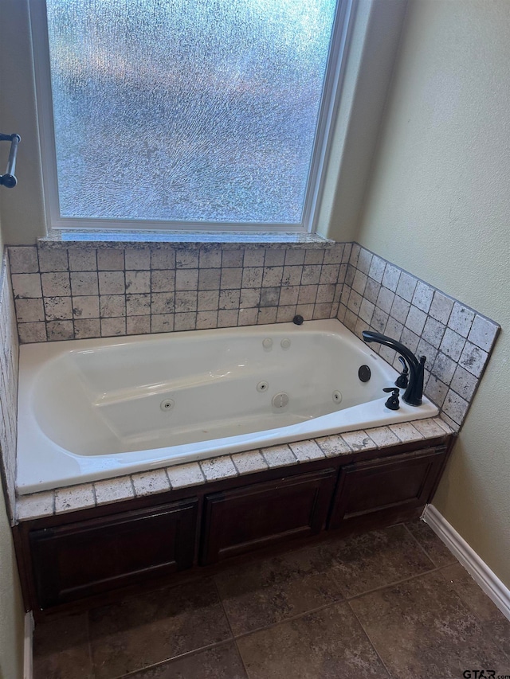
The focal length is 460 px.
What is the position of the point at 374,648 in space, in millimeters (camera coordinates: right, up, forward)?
(395, -1018, 1500)

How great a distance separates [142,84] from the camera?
1.82 meters

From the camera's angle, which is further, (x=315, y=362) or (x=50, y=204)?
(x=315, y=362)

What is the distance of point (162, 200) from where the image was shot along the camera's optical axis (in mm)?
2055

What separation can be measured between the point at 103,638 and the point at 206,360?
1.19 metres

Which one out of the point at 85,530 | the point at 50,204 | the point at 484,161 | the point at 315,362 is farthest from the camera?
the point at 315,362

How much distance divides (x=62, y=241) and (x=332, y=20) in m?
1.50

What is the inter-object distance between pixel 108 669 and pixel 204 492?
571mm

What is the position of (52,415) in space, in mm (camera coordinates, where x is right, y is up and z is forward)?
(-761, -284, 1709)

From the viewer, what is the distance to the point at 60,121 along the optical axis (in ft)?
5.81

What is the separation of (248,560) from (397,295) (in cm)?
128

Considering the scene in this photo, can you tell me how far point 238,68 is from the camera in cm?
194

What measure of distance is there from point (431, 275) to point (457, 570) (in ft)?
3.86

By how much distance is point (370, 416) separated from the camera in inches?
70.4

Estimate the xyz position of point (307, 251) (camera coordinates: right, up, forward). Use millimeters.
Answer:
(259, 435, 2264)

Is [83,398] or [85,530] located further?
[83,398]

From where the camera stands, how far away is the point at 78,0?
5.35ft

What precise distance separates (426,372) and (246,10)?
1.67 meters

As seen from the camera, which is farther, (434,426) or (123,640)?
(434,426)

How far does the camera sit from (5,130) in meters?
1.61

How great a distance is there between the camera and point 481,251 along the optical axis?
1.63 metres

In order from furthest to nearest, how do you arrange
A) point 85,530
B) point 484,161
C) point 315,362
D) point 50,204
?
point 315,362 > point 50,204 > point 484,161 > point 85,530

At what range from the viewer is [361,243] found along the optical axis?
2.30 meters
